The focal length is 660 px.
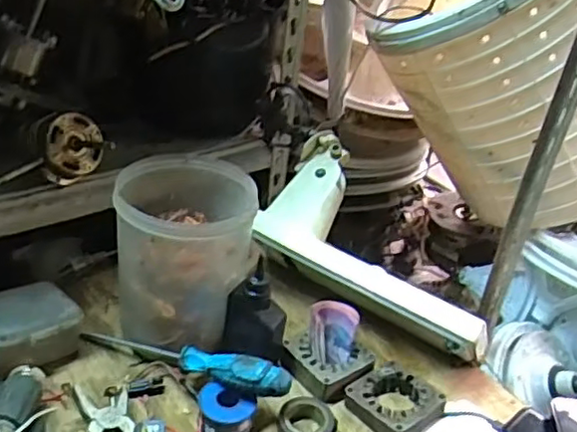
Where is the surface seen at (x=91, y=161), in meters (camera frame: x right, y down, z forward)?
(-0.230, -0.063, 0.763)

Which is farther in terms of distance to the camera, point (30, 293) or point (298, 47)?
point (298, 47)

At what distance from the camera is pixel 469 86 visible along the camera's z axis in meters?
0.76

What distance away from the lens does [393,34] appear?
773 mm

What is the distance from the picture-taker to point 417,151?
1.04 meters

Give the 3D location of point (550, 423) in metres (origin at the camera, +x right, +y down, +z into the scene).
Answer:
(0.234, 0.186, 0.586)

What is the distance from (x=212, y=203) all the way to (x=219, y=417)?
0.23 meters

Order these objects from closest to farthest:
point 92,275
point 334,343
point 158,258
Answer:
point 158,258, point 334,343, point 92,275

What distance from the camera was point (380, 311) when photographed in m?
0.74

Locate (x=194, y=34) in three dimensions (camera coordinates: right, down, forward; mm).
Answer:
(-107, -207, 747)

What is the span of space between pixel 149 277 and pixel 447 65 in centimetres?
41.3

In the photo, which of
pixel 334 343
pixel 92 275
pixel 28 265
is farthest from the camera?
pixel 28 265

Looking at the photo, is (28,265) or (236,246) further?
(28,265)

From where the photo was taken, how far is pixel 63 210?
0.77m

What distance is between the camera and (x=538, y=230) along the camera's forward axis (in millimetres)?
884

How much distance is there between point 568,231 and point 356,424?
448mm

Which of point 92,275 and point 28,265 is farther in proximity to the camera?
point 28,265

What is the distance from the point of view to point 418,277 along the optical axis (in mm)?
1129

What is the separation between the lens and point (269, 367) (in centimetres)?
60.0

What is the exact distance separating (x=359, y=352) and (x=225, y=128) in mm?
408

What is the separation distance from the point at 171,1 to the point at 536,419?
0.53m

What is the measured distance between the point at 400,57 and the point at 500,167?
18.4cm

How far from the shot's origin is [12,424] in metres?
0.54
